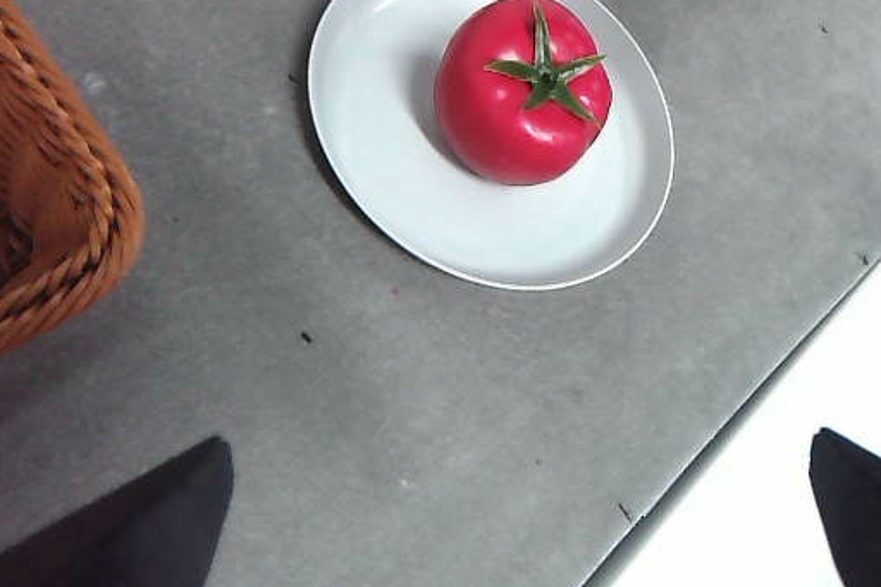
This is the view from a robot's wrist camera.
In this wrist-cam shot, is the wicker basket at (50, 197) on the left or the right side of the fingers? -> left
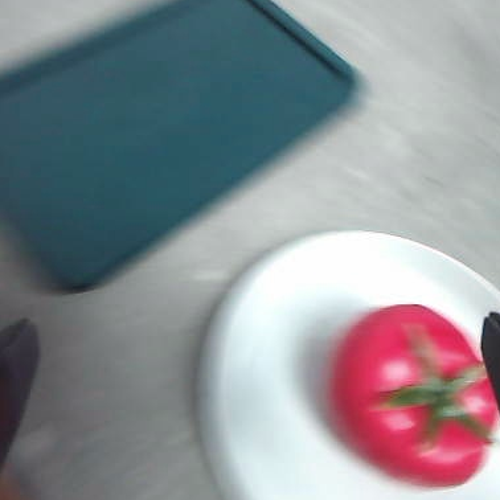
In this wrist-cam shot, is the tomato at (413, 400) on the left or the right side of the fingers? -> right
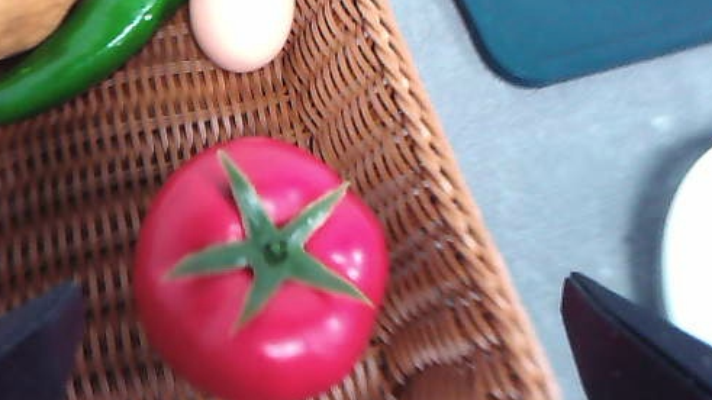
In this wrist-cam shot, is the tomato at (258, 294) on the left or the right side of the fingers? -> left
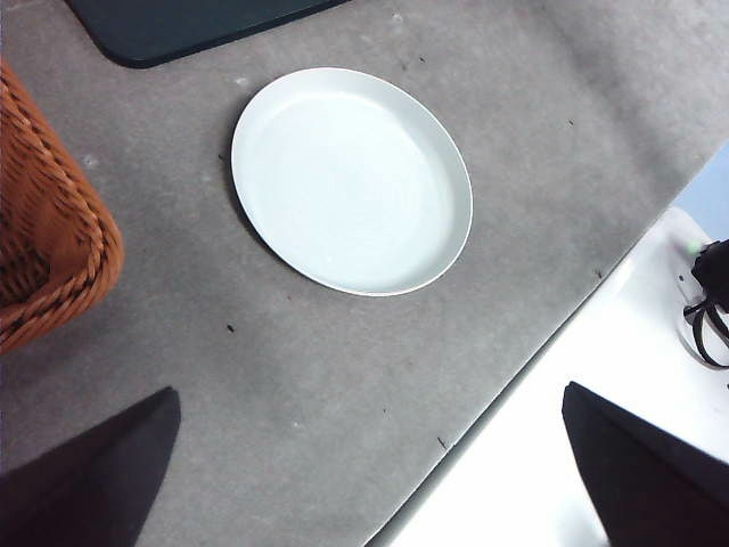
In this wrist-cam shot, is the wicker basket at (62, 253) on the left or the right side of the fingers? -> left
